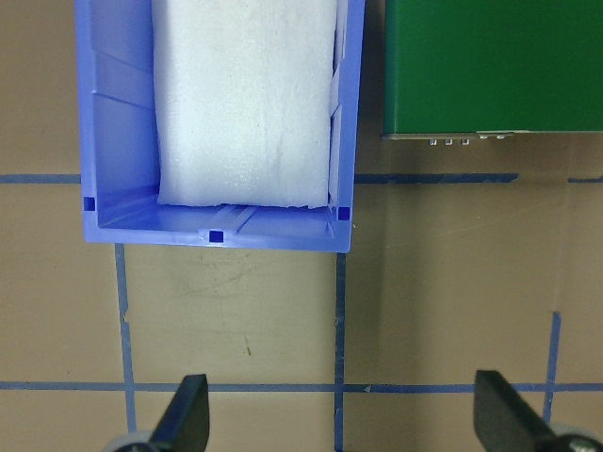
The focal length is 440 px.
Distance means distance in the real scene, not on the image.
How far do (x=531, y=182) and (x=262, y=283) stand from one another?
30.5 centimetres

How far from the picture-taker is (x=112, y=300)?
48.3cm

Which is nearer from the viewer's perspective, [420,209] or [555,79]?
[555,79]

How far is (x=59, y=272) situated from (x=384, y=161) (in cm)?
37.1

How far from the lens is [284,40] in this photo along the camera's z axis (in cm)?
40.3

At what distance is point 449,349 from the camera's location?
489 mm

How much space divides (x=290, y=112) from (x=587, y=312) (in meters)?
0.389

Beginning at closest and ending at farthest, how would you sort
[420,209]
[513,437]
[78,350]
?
[513,437], [420,209], [78,350]

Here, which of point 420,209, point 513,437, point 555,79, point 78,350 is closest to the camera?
point 513,437

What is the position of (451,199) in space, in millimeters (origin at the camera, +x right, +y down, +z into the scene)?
(156, -30, 461)

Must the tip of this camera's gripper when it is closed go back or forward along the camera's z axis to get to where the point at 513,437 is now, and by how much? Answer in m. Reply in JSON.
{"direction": "back", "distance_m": 0.042}

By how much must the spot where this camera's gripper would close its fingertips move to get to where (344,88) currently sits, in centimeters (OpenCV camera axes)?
(1.6, -15.6, 15.0)

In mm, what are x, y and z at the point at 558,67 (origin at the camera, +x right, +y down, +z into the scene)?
(215, -136, 368)

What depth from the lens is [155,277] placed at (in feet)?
1.568

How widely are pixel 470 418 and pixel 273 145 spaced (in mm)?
381

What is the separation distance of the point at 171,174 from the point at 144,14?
0.476 feet

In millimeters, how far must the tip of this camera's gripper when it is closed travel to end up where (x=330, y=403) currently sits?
371

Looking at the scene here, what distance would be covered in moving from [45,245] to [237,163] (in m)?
0.236

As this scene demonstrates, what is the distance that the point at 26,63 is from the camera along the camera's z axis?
0.441 m

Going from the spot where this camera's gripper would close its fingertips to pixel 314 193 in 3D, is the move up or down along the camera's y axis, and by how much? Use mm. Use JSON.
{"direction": "up", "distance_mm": 91}

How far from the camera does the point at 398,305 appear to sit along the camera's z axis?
0.481 meters

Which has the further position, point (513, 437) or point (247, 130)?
point (247, 130)

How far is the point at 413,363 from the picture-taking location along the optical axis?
1.615 ft

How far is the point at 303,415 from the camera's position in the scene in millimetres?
504

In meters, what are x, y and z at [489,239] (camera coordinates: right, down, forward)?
(0.198, 0.013, 0.468)

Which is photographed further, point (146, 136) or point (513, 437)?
point (146, 136)

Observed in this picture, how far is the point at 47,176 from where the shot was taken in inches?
18.12
